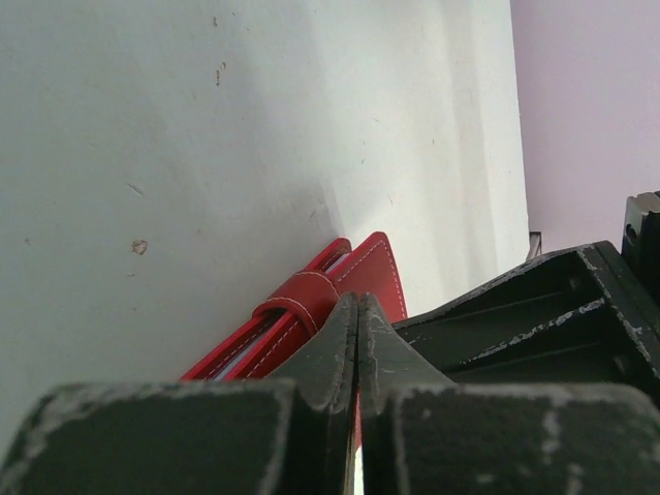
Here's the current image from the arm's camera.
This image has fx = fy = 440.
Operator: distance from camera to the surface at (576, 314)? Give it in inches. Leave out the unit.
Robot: 4.5
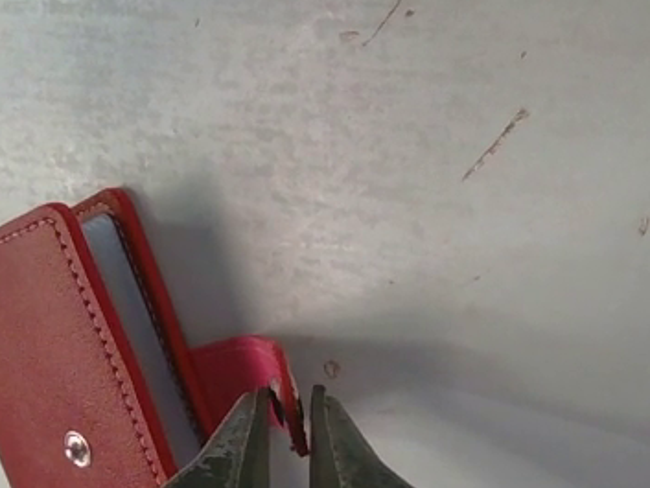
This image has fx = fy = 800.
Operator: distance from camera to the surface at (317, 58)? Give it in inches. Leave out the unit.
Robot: 5.8
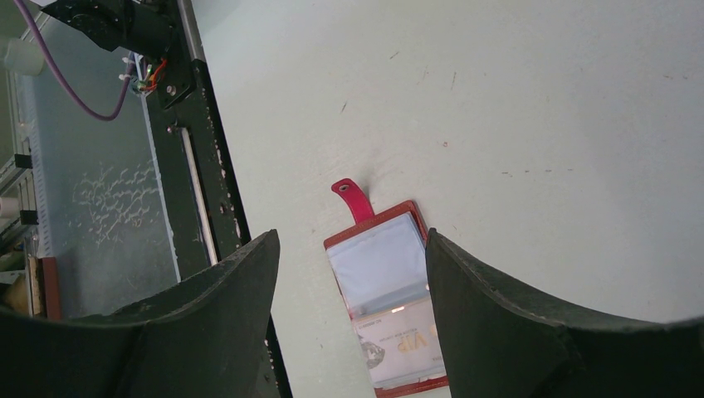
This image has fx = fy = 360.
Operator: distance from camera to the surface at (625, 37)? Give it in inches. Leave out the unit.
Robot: 10.2
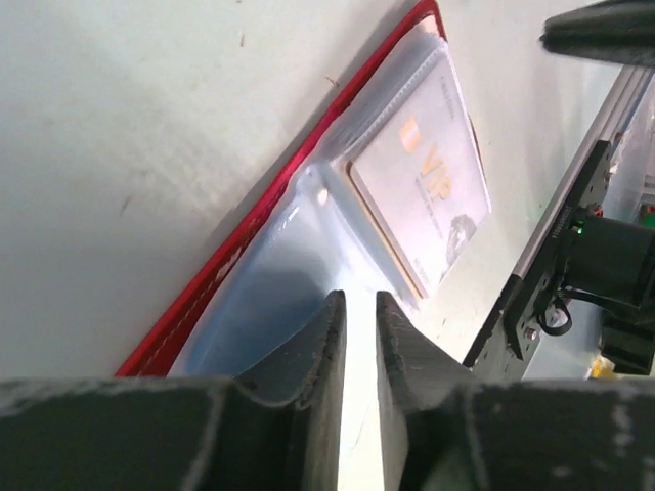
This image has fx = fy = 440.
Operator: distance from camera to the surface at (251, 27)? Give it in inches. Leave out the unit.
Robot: 4.3
